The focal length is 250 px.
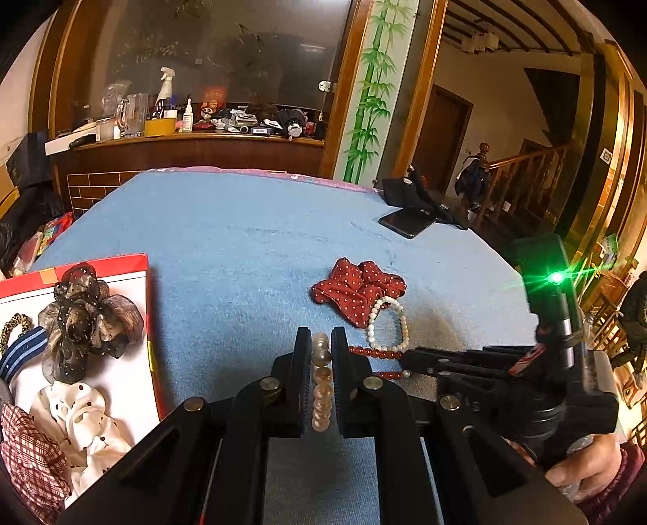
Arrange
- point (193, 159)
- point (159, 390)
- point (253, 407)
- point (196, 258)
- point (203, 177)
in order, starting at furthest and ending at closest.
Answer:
point (193, 159)
point (203, 177)
point (196, 258)
point (159, 390)
point (253, 407)

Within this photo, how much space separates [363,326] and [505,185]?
3.177 m

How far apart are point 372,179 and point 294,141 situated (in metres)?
0.393

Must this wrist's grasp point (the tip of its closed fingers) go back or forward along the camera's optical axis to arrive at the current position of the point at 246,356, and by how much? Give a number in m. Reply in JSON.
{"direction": "forward", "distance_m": 0.052}

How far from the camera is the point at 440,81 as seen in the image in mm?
3074

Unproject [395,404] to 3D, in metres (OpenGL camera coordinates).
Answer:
(0.023, -0.042, -0.067)

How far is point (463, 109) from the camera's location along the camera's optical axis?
3381mm

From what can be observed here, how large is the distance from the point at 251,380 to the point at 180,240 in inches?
8.46

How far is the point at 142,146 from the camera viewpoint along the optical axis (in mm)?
559

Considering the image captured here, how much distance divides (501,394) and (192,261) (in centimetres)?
30.2

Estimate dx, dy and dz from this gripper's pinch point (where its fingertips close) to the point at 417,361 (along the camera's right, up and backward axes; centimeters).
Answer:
(7.7, -3.9, -5.0)

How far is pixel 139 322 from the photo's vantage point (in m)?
0.153

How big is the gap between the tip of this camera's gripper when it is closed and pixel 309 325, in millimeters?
96

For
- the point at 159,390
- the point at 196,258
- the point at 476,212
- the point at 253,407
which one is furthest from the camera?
the point at 476,212

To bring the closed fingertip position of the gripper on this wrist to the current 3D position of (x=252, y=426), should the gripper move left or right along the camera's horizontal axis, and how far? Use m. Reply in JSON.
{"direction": "left", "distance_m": 0.019}

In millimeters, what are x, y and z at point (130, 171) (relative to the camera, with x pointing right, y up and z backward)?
(-635, 330, -597)

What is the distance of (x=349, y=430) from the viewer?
6.5cm

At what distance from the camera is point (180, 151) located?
0.606 m

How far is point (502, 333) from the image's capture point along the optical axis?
0.262 metres

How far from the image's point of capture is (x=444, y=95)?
3264 mm

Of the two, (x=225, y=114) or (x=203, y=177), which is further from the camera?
(x=225, y=114)

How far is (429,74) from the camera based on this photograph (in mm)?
566

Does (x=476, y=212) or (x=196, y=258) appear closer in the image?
(x=196, y=258)

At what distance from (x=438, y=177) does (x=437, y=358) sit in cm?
495.1

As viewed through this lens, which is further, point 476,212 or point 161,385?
point 476,212

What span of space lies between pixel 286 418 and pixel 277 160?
29.47 inches

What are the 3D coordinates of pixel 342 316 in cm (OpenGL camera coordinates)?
(2.0, -4.5, -24.2)
